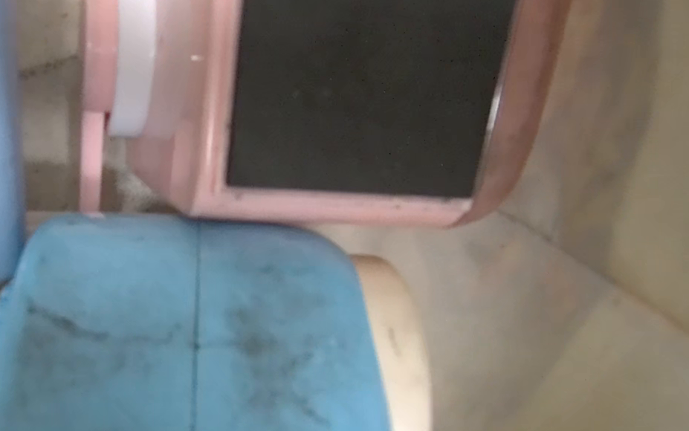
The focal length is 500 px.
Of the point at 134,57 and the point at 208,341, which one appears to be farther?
the point at 134,57

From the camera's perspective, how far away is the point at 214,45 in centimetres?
7.3

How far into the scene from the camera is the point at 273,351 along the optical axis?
0.07 metres

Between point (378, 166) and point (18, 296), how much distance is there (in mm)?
59

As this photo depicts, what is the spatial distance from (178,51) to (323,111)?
0.085 ft

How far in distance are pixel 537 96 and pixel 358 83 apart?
0.099ft

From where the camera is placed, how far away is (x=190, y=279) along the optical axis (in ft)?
0.24

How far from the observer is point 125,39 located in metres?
0.09

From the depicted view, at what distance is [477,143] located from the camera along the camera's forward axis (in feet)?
0.30

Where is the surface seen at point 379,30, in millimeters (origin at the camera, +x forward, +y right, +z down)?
(83, 4, -25)

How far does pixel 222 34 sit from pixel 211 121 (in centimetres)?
1.1

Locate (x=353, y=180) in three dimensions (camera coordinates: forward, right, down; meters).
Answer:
(0.084, 0.001, -0.005)

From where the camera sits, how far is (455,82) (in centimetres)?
8.9

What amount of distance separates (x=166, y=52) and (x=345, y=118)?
0.03 m

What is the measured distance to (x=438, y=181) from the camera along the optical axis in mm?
90

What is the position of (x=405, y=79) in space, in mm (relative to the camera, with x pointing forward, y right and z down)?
(86, 8, -19)

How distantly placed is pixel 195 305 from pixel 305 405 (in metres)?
0.02

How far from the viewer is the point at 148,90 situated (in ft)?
0.30

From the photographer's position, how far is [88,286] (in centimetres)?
6.7
